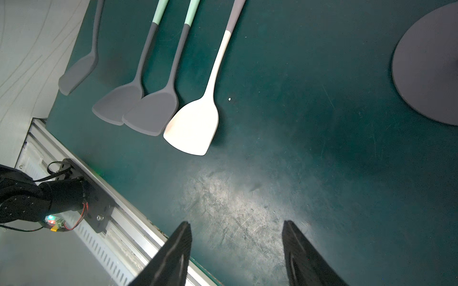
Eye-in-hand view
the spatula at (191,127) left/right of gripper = left
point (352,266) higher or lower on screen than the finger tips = lower
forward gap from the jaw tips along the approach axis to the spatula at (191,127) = 19.3 cm
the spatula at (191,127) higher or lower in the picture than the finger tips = higher
